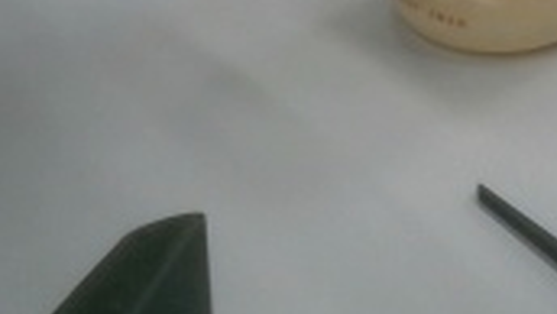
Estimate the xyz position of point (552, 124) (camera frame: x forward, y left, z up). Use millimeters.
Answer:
(268, -108, 13)

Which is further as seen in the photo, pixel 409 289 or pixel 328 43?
pixel 328 43

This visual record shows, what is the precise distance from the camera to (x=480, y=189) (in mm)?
245

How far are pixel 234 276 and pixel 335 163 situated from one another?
0.205 ft

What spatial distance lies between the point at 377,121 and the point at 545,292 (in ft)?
0.340

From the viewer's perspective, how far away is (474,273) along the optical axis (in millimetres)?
222

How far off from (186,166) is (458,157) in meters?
0.106

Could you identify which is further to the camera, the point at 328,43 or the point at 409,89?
the point at 328,43

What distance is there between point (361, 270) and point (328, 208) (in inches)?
1.24

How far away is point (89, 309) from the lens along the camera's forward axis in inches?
3.05

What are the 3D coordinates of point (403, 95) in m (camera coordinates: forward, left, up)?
(0.297, -0.053, 0.026)

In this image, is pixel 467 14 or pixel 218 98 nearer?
pixel 467 14

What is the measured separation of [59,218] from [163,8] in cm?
14.9

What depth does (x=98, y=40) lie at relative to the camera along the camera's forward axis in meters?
0.366

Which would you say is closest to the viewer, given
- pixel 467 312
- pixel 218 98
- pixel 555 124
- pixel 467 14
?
pixel 467 312

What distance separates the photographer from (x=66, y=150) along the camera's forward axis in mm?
304

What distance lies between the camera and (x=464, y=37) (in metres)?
0.298

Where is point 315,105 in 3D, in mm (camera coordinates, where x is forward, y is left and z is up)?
(301, -17, 22)

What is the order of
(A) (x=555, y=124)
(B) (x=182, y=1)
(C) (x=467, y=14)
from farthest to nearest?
1. (B) (x=182, y=1)
2. (C) (x=467, y=14)
3. (A) (x=555, y=124)

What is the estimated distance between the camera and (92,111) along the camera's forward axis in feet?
1.058

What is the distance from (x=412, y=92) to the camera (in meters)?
0.297

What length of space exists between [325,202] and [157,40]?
146mm

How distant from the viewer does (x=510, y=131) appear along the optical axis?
0.886 feet
